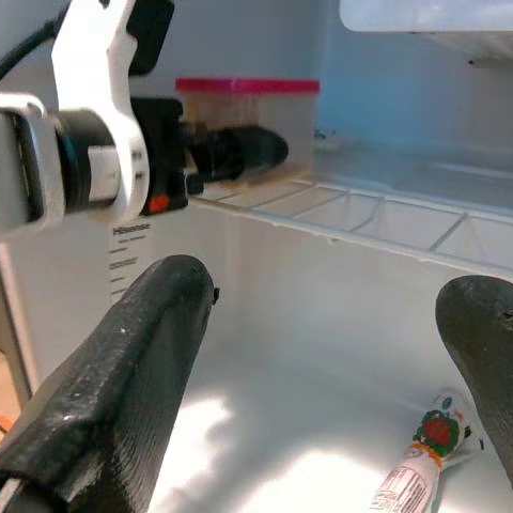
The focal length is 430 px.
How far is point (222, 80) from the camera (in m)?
0.244
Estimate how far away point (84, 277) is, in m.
0.303
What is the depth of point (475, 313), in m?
0.086
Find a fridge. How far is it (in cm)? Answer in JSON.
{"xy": [310, 376], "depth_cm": 39.7}
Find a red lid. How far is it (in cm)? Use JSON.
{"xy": [227, 86], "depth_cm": 24.3}
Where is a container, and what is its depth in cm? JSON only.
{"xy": [282, 106], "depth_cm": 27.4}
